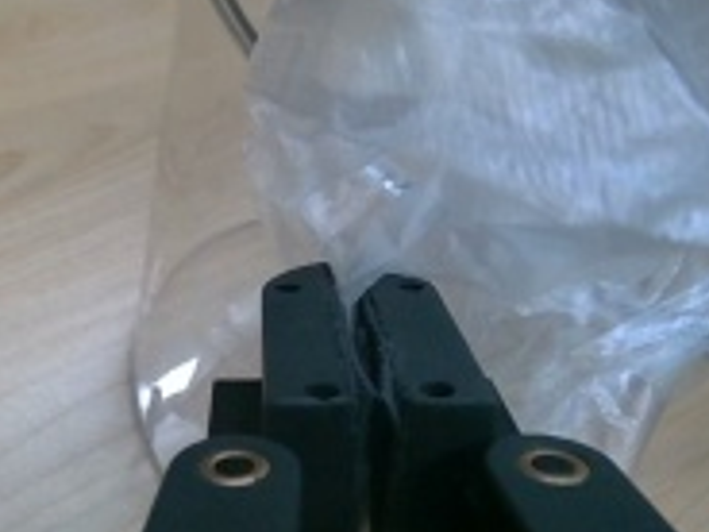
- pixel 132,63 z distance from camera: 33.3 centimetres
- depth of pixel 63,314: 25.7 centimetres
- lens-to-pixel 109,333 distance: 26.0 centimetres
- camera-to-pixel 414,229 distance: 12.7 centimetres
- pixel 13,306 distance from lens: 25.2 centimetres
